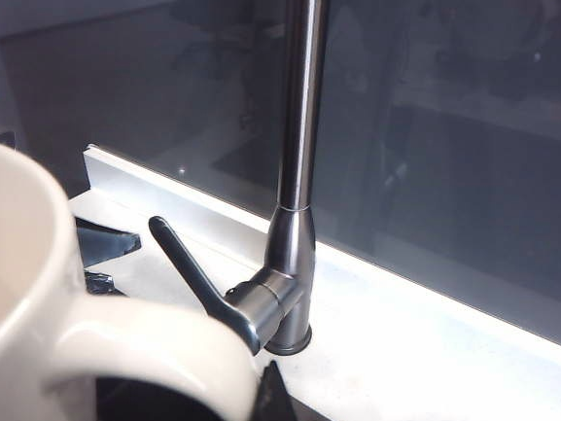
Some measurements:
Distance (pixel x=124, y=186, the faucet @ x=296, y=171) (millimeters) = 302
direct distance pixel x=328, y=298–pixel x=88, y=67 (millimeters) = 345
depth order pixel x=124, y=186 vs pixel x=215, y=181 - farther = pixel x=124, y=186
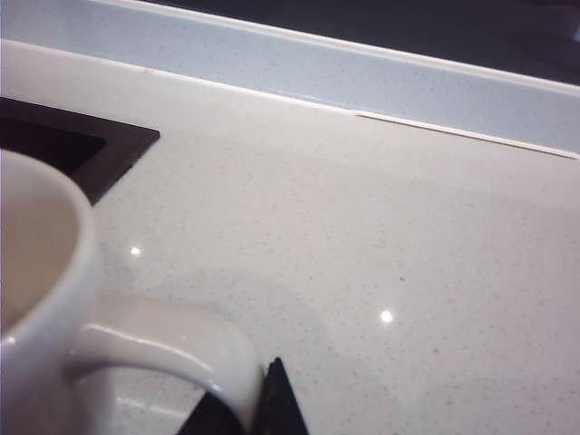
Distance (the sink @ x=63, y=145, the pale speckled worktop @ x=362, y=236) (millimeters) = 199
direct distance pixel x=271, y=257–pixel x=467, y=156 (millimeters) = 206
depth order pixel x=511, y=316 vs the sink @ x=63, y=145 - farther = sink @ x=63, y=145
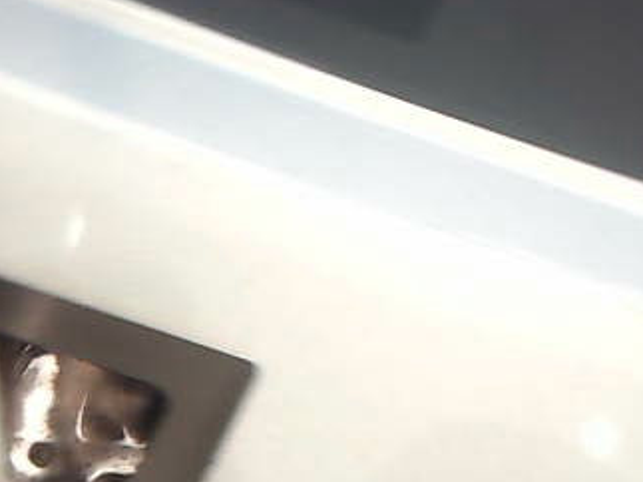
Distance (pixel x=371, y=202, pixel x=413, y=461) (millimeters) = 131
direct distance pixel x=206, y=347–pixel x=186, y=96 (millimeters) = 119
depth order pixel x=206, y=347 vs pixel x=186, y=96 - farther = pixel x=186, y=96
